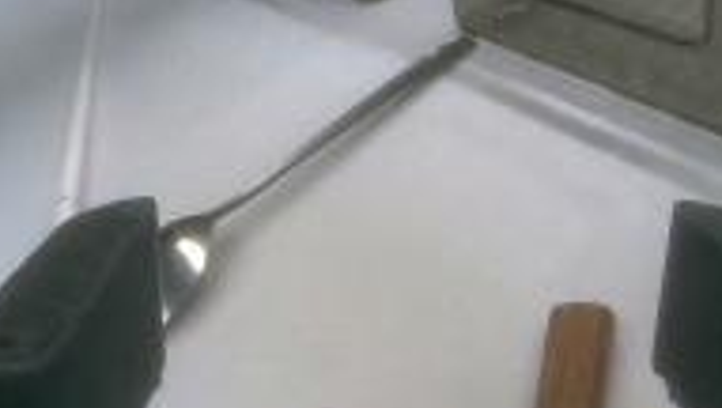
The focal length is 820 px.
Operator: From where this photo was taken, how far away is the surface at [9, 164]?
[1] 70.4 cm
[2] 34.2 cm
Robot: [2]
Operator: Distance of the surface at [202, 9] from the lens?
[1] 40.4 cm
[2] 11.0 cm
[3] 5.8 cm
[4] 21.1 cm
Robot: [1]
Operator: So which is further, the surface at [538, 338] or the surface at [644, 153]?
[1] the surface at [538, 338]
[2] the surface at [644, 153]
Robot: [2]
Operator: Would the surface at [107, 289] be more than 5.5 cm from the camera in this shot?
[1] Yes
[2] No
Robot: [1]
Operator: Ranking the surface at [466, 406] and the surface at [179, 156] by distance from the camera, which comes out farther?
[1] the surface at [179, 156]
[2] the surface at [466, 406]
Robot: [1]
